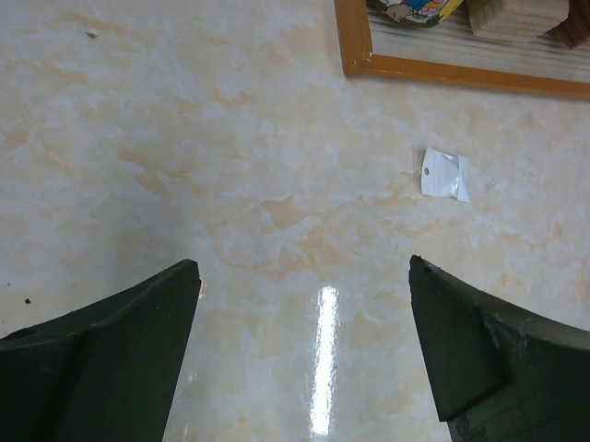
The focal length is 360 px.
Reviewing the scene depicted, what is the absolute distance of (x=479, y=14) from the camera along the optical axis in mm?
397

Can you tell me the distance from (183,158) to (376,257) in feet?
0.647

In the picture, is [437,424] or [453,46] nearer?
[437,424]

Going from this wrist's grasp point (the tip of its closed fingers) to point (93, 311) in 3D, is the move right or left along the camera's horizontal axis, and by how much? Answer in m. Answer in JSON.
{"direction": "left", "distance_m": 0.053}

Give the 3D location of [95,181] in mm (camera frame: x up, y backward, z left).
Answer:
(31, -276, 158)

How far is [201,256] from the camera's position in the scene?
0.963 feet

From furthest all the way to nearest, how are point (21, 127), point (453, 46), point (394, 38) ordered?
point (453, 46), point (394, 38), point (21, 127)

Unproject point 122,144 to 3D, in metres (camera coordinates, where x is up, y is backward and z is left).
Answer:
(0.062, -0.287, 0.142)

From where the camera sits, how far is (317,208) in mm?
334

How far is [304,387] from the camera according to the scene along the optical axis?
1.000ft

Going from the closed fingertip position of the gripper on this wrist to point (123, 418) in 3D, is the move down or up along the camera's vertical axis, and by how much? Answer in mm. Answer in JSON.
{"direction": "down", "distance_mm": 30}

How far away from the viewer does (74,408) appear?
0.070m

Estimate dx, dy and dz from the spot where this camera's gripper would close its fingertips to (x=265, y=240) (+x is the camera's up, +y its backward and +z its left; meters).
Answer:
(0.002, -0.164, 0.030)

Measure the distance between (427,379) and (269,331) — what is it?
6.51 inches

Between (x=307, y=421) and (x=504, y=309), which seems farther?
(x=307, y=421)

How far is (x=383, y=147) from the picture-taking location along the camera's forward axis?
370 millimetres

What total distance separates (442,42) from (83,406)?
0.474 metres

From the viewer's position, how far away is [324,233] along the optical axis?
333 millimetres

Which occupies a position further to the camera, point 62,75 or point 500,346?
point 62,75

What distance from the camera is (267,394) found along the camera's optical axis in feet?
0.965

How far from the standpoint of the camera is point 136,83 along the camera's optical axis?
0.979 feet

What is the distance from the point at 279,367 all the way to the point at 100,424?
23.5cm

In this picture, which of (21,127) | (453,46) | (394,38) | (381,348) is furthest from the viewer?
(453,46)

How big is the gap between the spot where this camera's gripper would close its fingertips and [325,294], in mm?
182

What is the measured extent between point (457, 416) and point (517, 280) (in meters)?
0.360

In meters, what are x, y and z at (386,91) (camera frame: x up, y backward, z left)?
(0.139, -0.382, -0.093)

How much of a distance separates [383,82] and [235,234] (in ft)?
0.751
